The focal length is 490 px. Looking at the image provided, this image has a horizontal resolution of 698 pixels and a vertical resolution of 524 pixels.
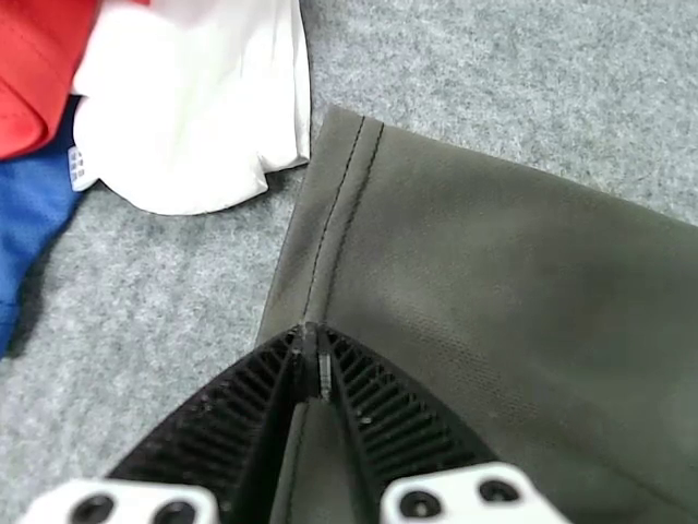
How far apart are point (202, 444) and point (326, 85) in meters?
0.13

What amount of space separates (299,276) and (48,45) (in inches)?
3.65

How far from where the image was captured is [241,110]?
153mm

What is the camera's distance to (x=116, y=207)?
0.16m

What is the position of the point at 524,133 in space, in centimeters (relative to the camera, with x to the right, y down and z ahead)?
(6.5, -4.2, 17.2)

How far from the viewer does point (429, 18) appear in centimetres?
18.1

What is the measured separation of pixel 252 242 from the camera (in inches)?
6.27

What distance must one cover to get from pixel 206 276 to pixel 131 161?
0.04 metres

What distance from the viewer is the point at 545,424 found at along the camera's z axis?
5.53 inches

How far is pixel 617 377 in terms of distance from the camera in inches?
5.69

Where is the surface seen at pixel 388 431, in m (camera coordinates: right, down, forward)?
(0.010, 0.032, 0.090)

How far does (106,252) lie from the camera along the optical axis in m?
0.16

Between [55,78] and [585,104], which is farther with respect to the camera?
[585,104]

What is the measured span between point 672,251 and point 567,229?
0.03 meters

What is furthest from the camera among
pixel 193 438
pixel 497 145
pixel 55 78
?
pixel 497 145

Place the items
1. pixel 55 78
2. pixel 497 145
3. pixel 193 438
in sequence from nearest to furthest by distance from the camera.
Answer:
pixel 193 438 → pixel 55 78 → pixel 497 145

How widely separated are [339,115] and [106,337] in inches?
4.01

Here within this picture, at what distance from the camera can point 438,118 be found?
0.564 feet

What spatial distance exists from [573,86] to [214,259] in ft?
0.45

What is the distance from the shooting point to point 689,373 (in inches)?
5.70

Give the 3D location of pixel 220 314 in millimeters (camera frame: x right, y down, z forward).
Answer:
(-36, 18, 154)

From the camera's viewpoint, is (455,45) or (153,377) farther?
(455,45)

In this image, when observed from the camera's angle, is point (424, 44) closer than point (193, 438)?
No
